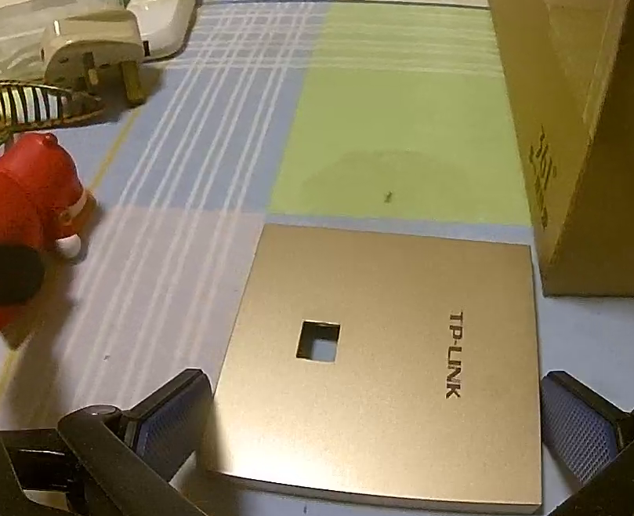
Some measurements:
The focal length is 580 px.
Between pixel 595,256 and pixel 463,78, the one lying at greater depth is pixel 463,78.
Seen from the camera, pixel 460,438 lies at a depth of 12.8cm.
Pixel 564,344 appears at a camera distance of 16.7cm.
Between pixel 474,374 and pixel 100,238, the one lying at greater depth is pixel 100,238.
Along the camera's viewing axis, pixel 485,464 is 12.4cm out.
